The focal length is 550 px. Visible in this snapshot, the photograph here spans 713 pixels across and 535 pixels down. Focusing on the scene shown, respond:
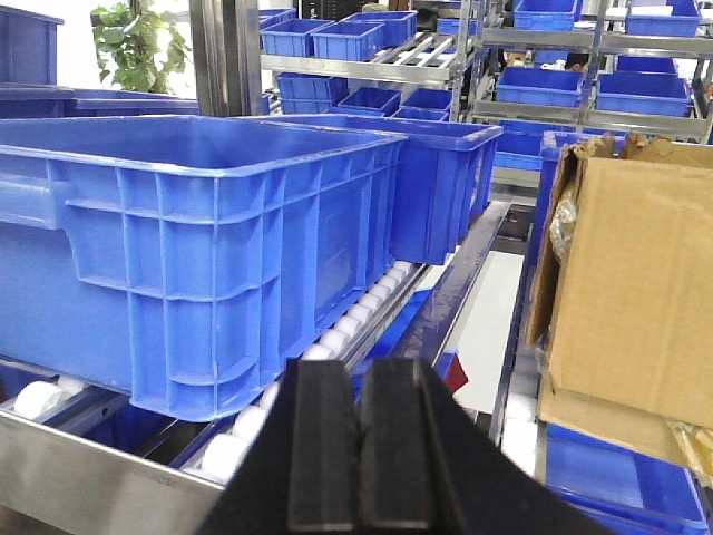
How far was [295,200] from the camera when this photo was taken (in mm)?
396

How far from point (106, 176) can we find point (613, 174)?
30.4 centimetres

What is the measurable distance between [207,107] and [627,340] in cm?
88.8

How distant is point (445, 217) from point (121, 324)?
17.89 inches

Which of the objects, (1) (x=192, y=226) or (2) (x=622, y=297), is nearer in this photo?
(1) (x=192, y=226)

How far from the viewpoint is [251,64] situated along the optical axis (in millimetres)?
1044

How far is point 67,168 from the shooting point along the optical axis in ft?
1.09

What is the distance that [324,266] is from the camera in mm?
489

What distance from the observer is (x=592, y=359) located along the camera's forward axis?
1.206 ft

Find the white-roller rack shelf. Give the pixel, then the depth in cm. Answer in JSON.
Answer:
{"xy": [354, 314], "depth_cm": 56.1}

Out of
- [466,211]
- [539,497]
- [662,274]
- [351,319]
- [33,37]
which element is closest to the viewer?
[539,497]

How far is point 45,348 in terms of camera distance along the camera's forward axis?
39.2cm

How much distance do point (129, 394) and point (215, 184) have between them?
169 mm

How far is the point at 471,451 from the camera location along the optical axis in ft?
0.27

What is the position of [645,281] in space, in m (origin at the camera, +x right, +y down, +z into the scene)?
(0.179, 0.020, 0.345)

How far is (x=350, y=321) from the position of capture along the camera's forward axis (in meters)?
0.54

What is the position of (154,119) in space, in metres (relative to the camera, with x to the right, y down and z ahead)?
(-0.250, -0.160, 0.691)

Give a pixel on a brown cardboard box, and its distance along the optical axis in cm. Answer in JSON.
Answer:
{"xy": [635, 278], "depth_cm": 34.7}

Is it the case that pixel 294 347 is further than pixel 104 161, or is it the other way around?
pixel 294 347
